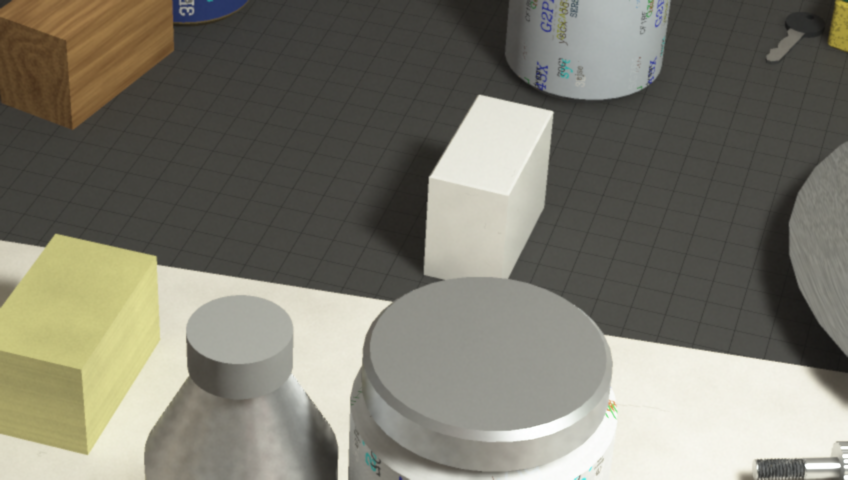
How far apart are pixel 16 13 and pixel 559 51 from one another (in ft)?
0.797

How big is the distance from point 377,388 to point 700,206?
1.172 ft

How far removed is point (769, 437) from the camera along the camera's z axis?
0.776 m

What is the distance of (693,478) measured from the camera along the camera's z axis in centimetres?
75.6

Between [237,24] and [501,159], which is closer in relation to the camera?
[501,159]

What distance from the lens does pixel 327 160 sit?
0.907m

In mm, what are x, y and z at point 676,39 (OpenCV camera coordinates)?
(123, -98, 1000)

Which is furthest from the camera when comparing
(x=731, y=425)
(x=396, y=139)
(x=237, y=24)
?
(x=237, y=24)

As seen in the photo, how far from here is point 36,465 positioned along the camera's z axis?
29.40 inches

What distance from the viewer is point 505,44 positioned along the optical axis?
99.0cm

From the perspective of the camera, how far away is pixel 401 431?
56.1 centimetres

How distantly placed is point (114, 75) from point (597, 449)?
1.401 ft

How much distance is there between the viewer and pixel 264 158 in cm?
90.6

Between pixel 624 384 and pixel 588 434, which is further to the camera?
pixel 624 384

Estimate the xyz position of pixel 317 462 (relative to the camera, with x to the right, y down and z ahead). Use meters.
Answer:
(-0.031, 0.064, 0.591)

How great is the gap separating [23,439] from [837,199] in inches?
13.88

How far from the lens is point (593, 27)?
3.020 ft
